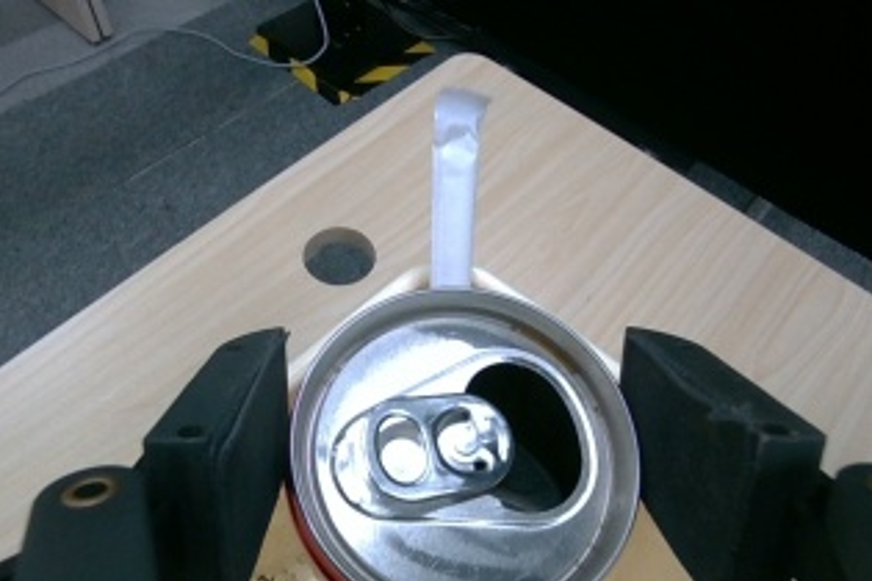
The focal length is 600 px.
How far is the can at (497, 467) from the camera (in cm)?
9.0
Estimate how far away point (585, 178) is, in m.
0.47
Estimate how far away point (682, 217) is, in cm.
45.5
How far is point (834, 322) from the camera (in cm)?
41.9
